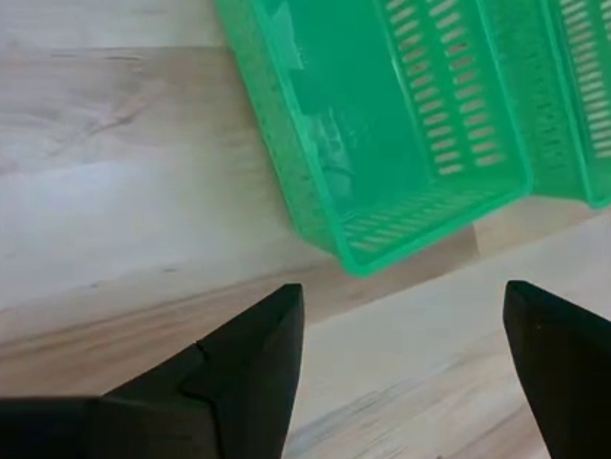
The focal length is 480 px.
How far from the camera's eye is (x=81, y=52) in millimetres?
191

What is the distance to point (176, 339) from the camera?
20.0cm

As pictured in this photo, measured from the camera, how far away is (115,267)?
0.630 feet

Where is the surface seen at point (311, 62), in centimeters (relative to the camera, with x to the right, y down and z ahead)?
(0.3, -8.2, 23.3)

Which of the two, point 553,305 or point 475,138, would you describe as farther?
point 475,138

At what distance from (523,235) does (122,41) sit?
0.250m

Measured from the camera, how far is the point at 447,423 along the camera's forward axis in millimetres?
259

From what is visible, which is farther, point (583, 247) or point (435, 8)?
point (583, 247)

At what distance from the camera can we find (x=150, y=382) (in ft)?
0.215

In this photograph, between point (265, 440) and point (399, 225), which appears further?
point (399, 225)

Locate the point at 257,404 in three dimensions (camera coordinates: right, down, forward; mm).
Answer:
(-7, 27, 75)

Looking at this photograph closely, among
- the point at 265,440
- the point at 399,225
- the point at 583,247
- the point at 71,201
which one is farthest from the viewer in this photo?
the point at 583,247

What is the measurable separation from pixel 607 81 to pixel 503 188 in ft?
0.559

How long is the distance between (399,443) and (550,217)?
0.180m

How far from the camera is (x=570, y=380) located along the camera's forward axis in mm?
74

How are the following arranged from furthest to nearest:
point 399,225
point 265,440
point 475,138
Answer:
point 475,138 > point 399,225 > point 265,440

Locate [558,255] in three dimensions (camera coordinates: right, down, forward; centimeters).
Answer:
(17.6, 1.8, 31.1)

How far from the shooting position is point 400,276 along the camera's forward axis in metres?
0.250

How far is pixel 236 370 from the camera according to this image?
6.8cm

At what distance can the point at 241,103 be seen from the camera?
8.54 inches

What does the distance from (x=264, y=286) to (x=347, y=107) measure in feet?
0.325

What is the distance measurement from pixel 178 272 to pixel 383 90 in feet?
0.459

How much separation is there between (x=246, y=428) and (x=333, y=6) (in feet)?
0.729
